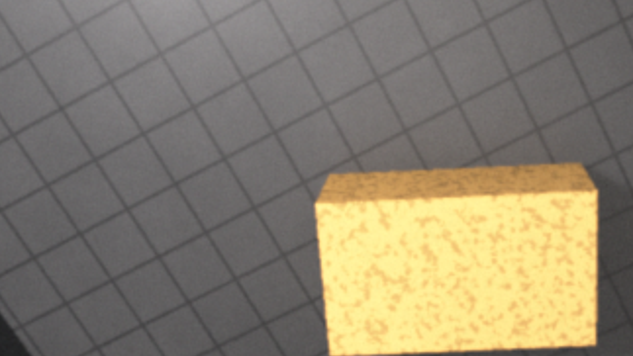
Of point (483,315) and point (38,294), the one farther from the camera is point (38,294).
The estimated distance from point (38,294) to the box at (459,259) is 0.240 meters.
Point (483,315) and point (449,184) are 0.066 meters apart.
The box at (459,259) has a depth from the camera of 0.411 meters.
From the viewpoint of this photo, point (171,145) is 0.474 meters away.
